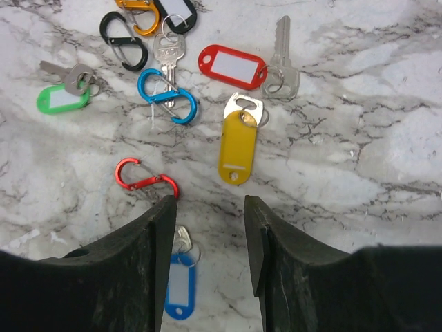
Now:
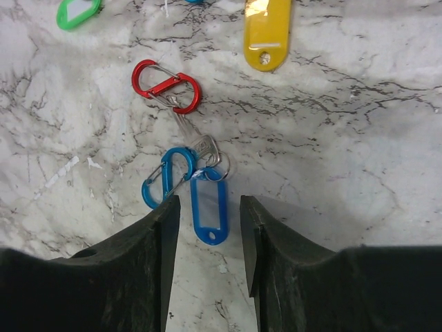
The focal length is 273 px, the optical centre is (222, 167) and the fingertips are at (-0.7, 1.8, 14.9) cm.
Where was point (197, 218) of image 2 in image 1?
[168, 296]
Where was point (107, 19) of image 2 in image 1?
[93, 113]
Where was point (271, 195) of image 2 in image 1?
[232, 278]
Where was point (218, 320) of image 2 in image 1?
out of view
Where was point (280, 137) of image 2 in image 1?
[242, 234]
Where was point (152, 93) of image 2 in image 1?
[134, 187]
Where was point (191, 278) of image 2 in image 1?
out of view
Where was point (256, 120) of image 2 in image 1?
[223, 219]
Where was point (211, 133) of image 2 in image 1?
[185, 225]
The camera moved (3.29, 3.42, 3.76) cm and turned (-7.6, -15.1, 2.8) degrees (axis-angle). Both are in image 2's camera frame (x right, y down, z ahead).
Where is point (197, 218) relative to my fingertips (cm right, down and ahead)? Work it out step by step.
Same point in image 1: (168, 296)
Lens distortion: small
Corrected for the turn = (168, 296) rotated by (7.6, 15.1, -2.8) degrees = (247, 253)
Shift in x = 247 - 197 = 50 px
Pixels from centre = 247 - 222 = 25 px
Depth = (focal length * move right - pixels from centre * move ahead) / shift = (273 * 3.29 - 25 * 3.76) / 50 = (898.17 - 94) / 50 = 804.17 / 50 = 16.1 cm
Right of the camera = (x - centre x) * depth / focal length = (197 - 222) * 16.1 / 273 = -1.5 cm
Down from the camera = (y - centre y) * depth / focal length = (218 - 167) * 16.1 / 273 = 3.0 cm
Offset = (right, down, depth) - fingertips = (-1.5, 3.0, 16.1) - (-0.7, 1.8, 14.9) = (-0.8, 1.2, 1.2) cm
Between the fingers? maybe
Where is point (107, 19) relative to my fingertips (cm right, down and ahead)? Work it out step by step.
Same point in image 1: (93, 113)
Lens distortion: small
Corrected for the turn = (93, 113) rotated by (7.6, 15.1, -2.8) degrees = (167, 85)
Shift in y = 85 - 19 = 66 px
Pixels from centre = 85 - 167 = -82 px
Depth = (focal length * move down - pixels from centre * move ahead) / shift = (273 * 3.42 - (-82) * 3.76) / 66 = (933.66 - (-308.32)) / 66 = 1241.98 / 66 = 18.8 cm
Right of the camera = (x - centre x) * depth / focal length = (107 - 222) * 18.8 / 273 = -7.9 cm
Down from the camera = (y - centre y) * depth / focal length = (19 - 167) * 18.8 / 273 = -10.2 cm
Offset = (right, down, depth) - fingertips = (-7.9, -10.2, 18.8) - (-0.7, 1.8, 14.9) = (-7.2, -12.0, 3.9) cm
Between the fingers? no
